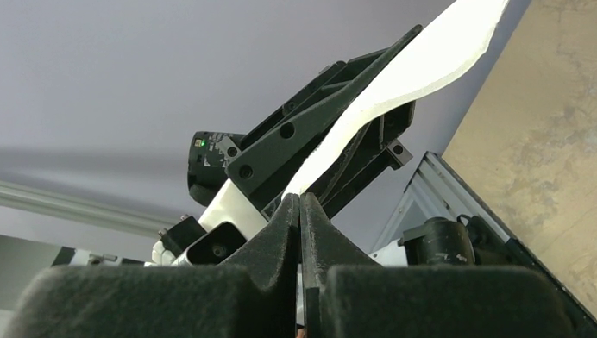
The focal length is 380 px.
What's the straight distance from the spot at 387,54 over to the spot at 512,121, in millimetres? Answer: 474 mm
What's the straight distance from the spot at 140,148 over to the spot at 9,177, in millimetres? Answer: 238 mm
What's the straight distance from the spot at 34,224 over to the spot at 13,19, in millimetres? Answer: 512 mm
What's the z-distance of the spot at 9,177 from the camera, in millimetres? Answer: 660 mm
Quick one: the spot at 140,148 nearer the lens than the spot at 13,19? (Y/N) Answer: N
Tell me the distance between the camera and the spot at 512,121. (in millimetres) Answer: 550 mm
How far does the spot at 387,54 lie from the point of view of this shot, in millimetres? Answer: 166 mm
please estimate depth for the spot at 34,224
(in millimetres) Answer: 861 mm
